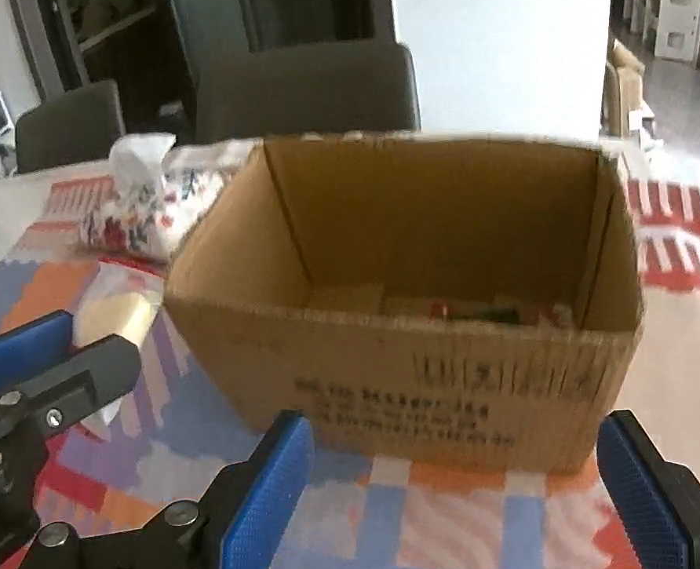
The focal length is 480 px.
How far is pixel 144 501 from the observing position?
31.3cm

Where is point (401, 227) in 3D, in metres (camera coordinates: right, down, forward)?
(0.036, -0.041, 0.342)

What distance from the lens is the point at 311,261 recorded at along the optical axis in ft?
1.30

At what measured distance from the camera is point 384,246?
360 millimetres

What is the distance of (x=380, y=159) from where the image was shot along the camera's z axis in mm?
305

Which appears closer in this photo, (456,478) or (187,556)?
(187,556)

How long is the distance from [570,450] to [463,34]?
4.066 feet

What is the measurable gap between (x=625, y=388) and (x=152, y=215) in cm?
46.9

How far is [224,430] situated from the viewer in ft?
1.13

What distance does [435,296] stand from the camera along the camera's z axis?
0.39 m

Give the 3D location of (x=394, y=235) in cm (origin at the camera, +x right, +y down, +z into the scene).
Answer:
(3.2, -3.5, 34.9)

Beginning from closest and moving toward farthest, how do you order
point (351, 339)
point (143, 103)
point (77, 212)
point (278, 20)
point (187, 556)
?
point (187, 556) → point (351, 339) → point (77, 212) → point (278, 20) → point (143, 103)

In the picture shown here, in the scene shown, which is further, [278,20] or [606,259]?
[278,20]

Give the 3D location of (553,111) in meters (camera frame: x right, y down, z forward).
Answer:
(0.578, -0.516, 1.264)

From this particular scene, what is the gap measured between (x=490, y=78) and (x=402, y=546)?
1288 millimetres

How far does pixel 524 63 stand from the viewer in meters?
1.19

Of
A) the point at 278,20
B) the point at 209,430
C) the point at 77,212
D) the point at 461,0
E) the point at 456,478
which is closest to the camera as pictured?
the point at 456,478

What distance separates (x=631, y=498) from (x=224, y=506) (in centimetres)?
8.1

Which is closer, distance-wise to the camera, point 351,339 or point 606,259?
point 351,339

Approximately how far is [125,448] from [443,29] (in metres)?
1.25

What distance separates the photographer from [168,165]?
685mm

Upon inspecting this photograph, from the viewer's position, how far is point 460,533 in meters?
0.26

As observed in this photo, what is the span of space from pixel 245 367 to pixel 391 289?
0.553 feet
